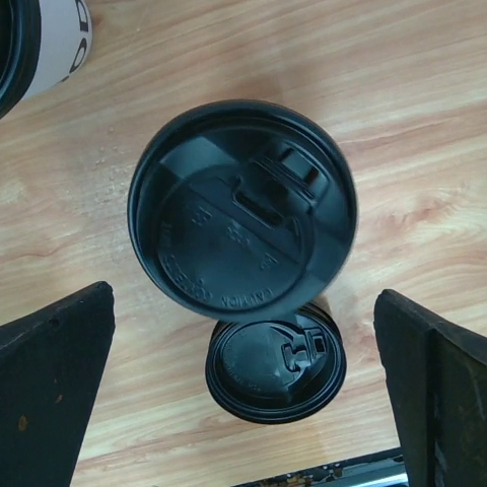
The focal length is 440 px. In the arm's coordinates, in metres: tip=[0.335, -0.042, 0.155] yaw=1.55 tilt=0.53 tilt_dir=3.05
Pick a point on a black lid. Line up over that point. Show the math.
Black lid: pixel (241, 205)
Going straight down, the gripper lands at: (243, 270)
Gap right in the image ≈ 0.000 m
Gap up in the image ≈ 0.026 m
Image right, in the arm's axes = (cos(yaw), sin(yaw)) = (cos(1.55), sin(1.55)) = (0.021, 1.000)
Image up, in the arm's axes = (-sin(yaw), cos(yaw)) = (-1.000, 0.021)
Move = gap right * image right + gap up * image up = 0.000 * (0.021, 1.000) + 0.026 * (-1.000, 0.021) = (-0.026, 0.001) m
New position = tip + move = (0.335, -0.042) + (-0.026, 0.001) = (0.309, -0.041) m
Length of the move = sqrt((-0.026)^2 + 0.001^2) = 0.026 m
Lined up to begin with (within 0.02 m)? 0.026 >= 0.02, so no
